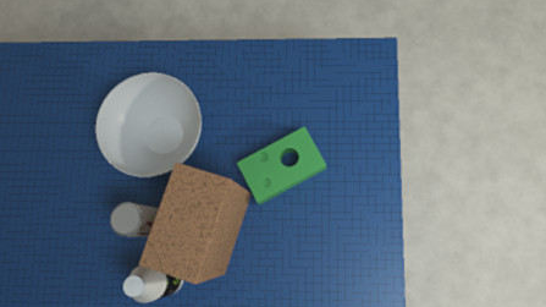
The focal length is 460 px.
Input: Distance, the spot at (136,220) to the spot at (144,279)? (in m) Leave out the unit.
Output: 0.092
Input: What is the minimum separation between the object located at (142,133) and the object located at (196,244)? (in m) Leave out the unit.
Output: 0.031
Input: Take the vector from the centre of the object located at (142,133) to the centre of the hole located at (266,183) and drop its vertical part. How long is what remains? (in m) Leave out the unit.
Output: 0.225
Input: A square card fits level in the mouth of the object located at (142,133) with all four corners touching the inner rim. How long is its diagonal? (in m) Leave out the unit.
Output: 0.183
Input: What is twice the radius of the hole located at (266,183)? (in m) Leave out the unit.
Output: 0.016
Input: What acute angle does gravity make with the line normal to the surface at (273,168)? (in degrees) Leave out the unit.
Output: 1
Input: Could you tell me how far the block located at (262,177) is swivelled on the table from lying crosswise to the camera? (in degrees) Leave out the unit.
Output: 28
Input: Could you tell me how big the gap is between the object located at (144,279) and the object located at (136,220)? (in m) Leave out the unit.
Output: 0.048
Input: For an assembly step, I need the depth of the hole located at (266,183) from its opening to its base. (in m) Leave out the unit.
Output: 0.004
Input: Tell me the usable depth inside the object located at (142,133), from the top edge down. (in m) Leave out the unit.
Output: 0.083
